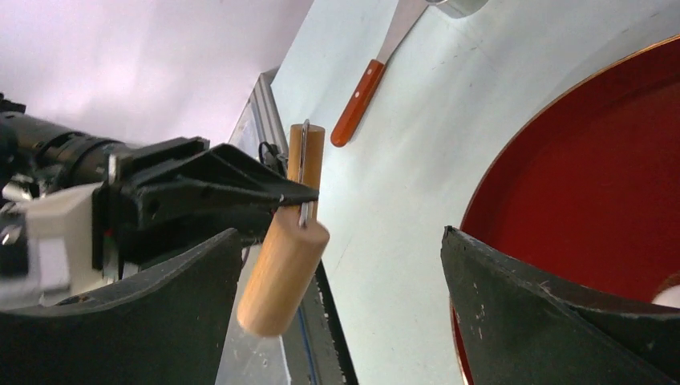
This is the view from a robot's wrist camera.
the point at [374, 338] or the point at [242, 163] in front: The point at [242, 163].
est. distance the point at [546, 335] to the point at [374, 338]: 31.8 cm.
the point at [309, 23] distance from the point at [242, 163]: 44.4 cm.
